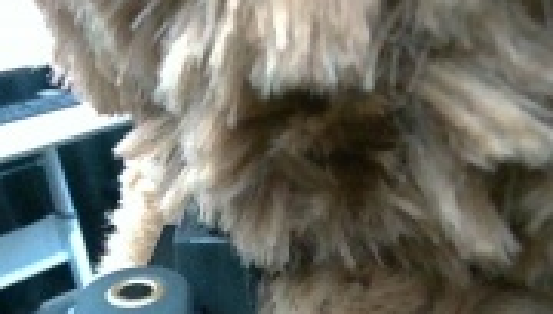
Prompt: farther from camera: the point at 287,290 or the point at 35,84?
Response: the point at 35,84

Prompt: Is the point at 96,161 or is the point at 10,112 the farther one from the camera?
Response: the point at 96,161

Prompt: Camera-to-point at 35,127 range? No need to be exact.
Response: 5 feet

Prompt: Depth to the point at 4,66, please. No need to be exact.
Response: 6 feet

